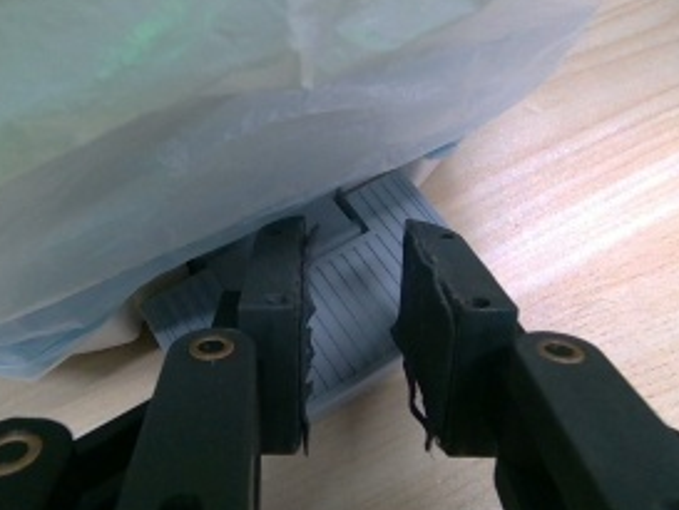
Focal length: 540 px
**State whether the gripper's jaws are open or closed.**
The gripper's jaws are open, with a gap between them.

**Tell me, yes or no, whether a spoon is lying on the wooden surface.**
No, there isn't one.

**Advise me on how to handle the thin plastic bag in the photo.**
Lift it gently and avoid snagging it, since thin plastic can tear easily.

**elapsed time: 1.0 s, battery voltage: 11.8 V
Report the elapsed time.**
1.0 s

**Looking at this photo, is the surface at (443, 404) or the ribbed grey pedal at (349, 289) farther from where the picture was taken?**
the ribbed grey pedal at (349, 289)

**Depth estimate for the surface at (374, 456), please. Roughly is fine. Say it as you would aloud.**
one hundred nine millimetres

